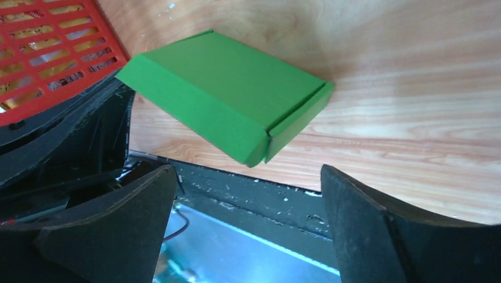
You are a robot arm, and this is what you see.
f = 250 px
<question>Compute the distance between the fingertips and the box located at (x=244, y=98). I need it in mm. No need to be exact. Number only.</question>
<answer>47</answer>
